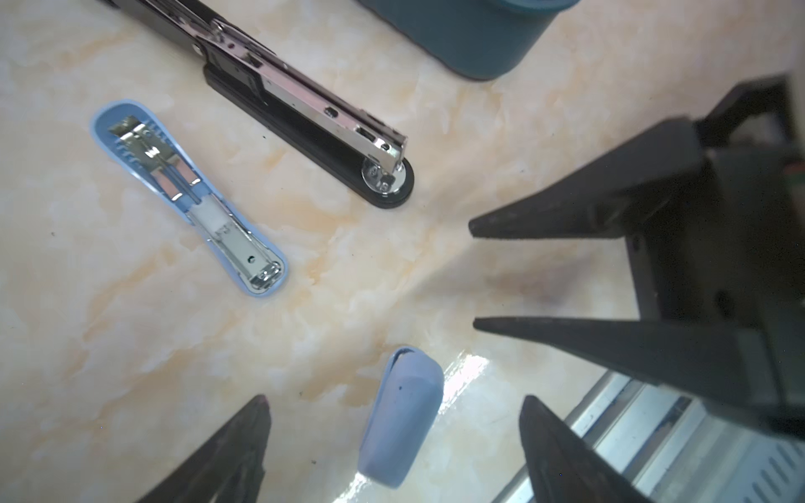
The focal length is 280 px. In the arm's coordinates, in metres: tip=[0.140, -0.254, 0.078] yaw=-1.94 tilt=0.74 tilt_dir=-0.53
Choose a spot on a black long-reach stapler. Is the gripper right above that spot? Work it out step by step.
Black long-reach stapler: pixel (345, 140)
Spot straight below the gripper: (370, 379)
Error right in the image ≈ -0.019 m
Error up in the image ≈ 0.124 m
Image right, in the arm's axes = (cos(yaw), sin(yaw)) = (cos(-1.94), sin(-1.94)) = (-0.361, -0.933)
Image up, in the arm's axes = (-sin(yaw), cos(yaw)) = (0.933, -0.361)
Move = error right × image right + error up × image up = -0.019 × (-0.361, -0.933) + 0.124 × (0.933, -0.361) = (0.123, -0.027) m
Target = tip + move = (0.140, -0.254) + (0.123, -0.027) = (0.263, -0.281) m
Distance to move = √(0.123² + (-0.027)²) = 0.126 m
Lined up (within 0.02 m)? 0.126 ≥ 0.02, so no
